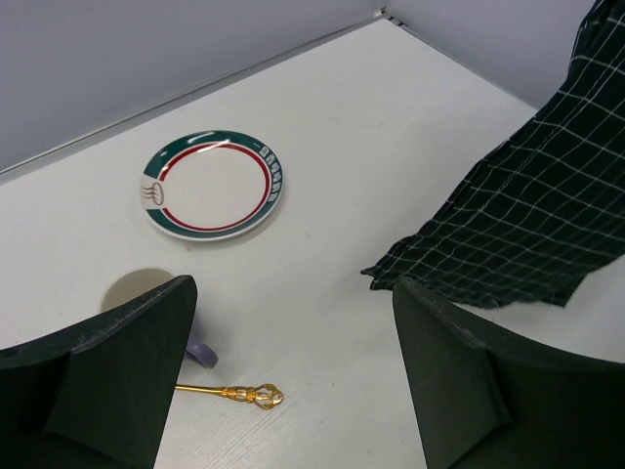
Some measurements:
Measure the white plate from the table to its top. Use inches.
0.6 inches.

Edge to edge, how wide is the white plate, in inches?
7.8 inches.

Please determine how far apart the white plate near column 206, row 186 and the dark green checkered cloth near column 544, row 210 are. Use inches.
16.5 inches.

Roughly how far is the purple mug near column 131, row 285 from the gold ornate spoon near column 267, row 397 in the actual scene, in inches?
7.0 inches.

